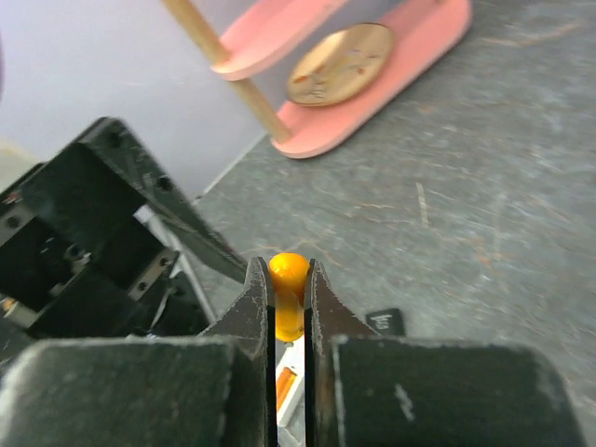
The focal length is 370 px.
**Question:** How far off is the spot at pixel (x=73, y=291) from whoever took this picture?
[A] 19.5 centimeters [B] 34.3 centimeters
**Answer:** A

**Question:** What's the distance to the spot at pixel (x=426, y=304) from the camera position?
[A] 39.0 centimeters [B] 20.5 centimeters
**Answer:** A

**Question:** what is distance of the spot at pixel (x=362, y=222) to the camera
[A] 48.9 centimeters [B] 75.1 centimeters
**Answer:** A

**Question:** Could you estimate how much farther the spot at pixel (x=302, y=48) is from the camera than the spot at pixel (x=555, y=234)?
[A] 71.9 centimeters [B] 36.8 centimeters [C] 140.3 centimeters
**Answer:** B

**Question:** Seen from the camera, which is farther off, the spot at pixel (x=265, y=273) or the spot at pixel (x=513, y=264)?
[A] the spot at pixel (x=265, y=273) [B] the spot at pixel (x=513, y=264)
**Answer:** B

**Question:** The spot at pixel (x=555, y=234) is how far from the spot at pixel (x=362, y=222)?
[A] 21.4 centimeters [B] 39.5 centimeters [C] 73.0 centimeters [D] 134.9 centimeters
**Answer:** A

